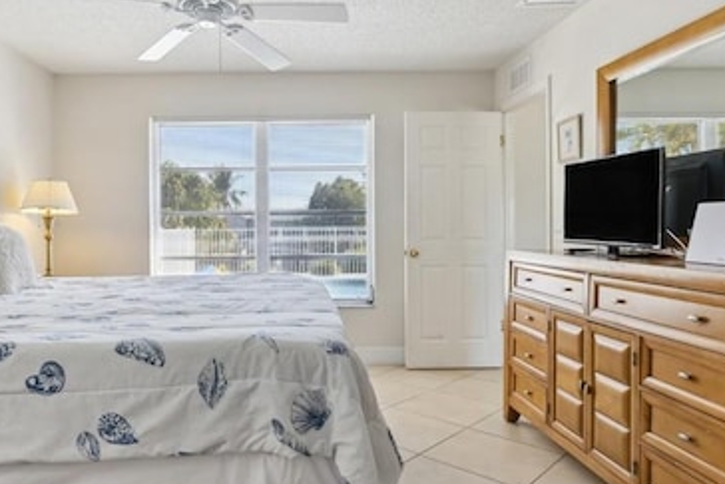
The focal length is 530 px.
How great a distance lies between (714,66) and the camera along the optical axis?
2446mm

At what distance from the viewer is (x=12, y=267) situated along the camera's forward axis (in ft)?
7.91

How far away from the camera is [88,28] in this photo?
123 inches

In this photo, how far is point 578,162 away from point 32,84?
379 cm

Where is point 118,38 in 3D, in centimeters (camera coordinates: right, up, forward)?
(-167, 139, 333)

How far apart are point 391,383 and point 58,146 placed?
3.32 meters

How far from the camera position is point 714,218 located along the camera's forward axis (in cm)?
216

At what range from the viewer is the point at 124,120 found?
4169mm

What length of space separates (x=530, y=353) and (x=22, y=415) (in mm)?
2445

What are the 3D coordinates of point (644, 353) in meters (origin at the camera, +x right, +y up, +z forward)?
(1.00, -0.41, 2.13)

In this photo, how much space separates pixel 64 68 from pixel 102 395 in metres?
3.64

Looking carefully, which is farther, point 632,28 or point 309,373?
point 632,28

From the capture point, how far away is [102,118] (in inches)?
163

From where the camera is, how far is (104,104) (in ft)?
13.5

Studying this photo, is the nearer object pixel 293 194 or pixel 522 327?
pixel 522 327

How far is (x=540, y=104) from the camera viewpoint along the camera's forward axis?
177 inches

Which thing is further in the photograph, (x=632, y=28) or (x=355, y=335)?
(x=355, y=335)

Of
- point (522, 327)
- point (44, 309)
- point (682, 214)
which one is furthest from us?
point (522, 327)

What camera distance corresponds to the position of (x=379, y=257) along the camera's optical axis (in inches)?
180

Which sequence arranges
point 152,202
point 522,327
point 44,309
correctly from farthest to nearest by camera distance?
point 152,202 → point 522,327 → point 44,309

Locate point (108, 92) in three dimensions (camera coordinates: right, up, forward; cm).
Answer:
(-216, 126, 412)

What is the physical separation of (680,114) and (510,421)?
71.1 inches

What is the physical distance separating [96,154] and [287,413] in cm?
369
